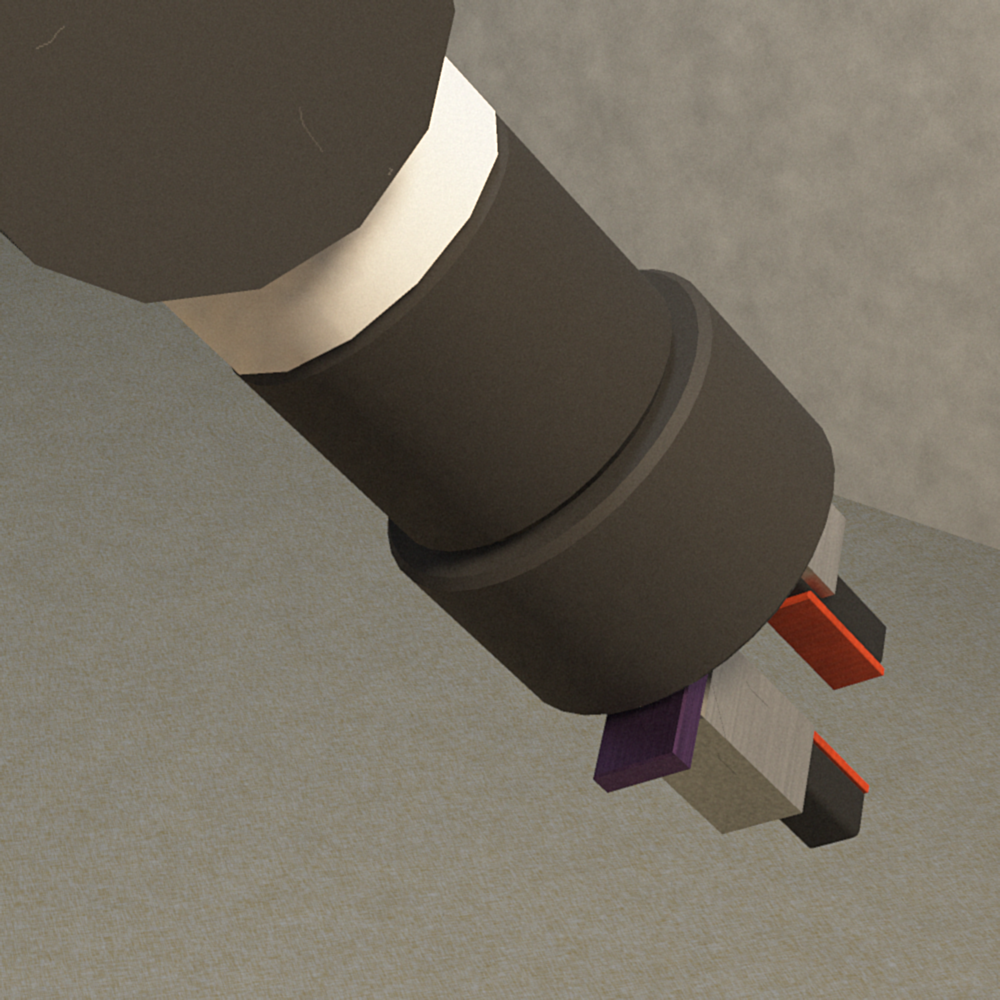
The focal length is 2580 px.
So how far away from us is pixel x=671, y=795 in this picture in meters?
About 2.42 meters.

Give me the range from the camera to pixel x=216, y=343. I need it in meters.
0.48 meters.

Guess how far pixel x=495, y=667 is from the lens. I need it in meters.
Maybe 2.66 meters.

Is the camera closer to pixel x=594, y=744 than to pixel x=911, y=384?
yes

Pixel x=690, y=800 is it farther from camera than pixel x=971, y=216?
no

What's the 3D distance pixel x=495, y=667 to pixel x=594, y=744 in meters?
0.19 meters or so.

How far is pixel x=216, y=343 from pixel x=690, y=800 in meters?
The distance is about 0.14 meters.

